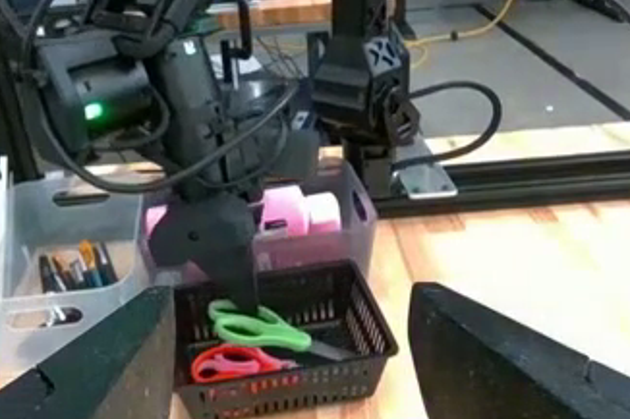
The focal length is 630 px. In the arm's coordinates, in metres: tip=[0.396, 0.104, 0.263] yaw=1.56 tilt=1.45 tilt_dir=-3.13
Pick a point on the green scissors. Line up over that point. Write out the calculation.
Green scissors: at (263, 331)
Where the gripper would land: below the image
Offset right in the image: about -0.032 m
Offset up in the image: about 0.289 m
Image right, in the arm's axes = (cos(yaw), sin(yaw)) = (cos(1.56), sin(1.56)) = (0.011, 1.000)
Image up, in the arm's axes = (-sin(yaw), cos(yaw)) = (-1.000, 0.011)
Move = offset right * image right + offset up * image up = -0.032 * (0.011, 1.000) + 0.289 * (-1.000, 0.011) = (-0.289, -0.029) m
Target = tip + move = (0.396, 0.104) + (-0.289, -0.029) = (0.107, 0.075) m
Distance to move = sqrt((-0.289)^2 + (-0.029)^2) = 0.290 m
Lined up before the move (within 0.02 m)? 0.290 >= 0.02, so no
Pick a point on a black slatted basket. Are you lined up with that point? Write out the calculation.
Black slatted basket: at (319, 300)
Where the gripper would land: below the image
Offset right in the image: about 0.013 m
Offset up in the image: about 0.330 m
Image right, in the arm's axes = (cos(yaw), sin(yaw)) = (cos(1.56), sin(1.56)) = (0.011, 1.000)
Image up, in the arm's axes = (-sin(yaw), cos(yaw)) = (-1.000, 0.011)
Move = offset right * image right + offset up * image up = 0.013 * (0.011, 1.000) + 0.330 * (-1.000, 0.011) = (-0.330, 0.017) m
Target = tip + move = (0.396, 0.104) + (-0.330, 0.017) = (0.066, 0.121) m
Distance to move = sqrt((-0.330)^2 + 0.017^2) = 0.330 m
Lined up (within 0.02 m)? 0.330 >= 0.02, so no
